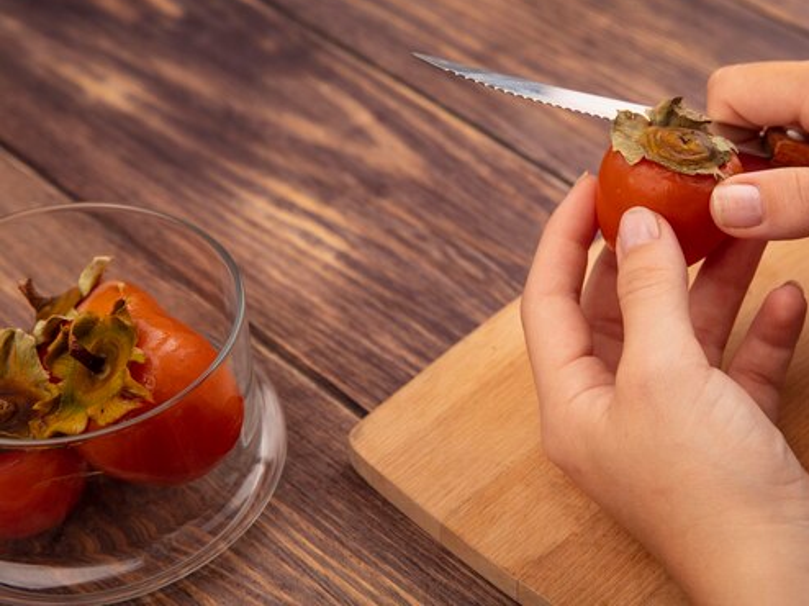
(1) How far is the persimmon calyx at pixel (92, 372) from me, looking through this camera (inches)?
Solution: about 22.8 in
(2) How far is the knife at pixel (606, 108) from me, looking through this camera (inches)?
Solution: about 25.4 in
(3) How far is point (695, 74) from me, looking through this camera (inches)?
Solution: about 32.4 in
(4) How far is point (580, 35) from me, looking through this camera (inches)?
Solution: about 33.4 in
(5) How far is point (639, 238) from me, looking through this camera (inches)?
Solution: about 23.5 in
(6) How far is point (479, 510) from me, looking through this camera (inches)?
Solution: about 25.0 in
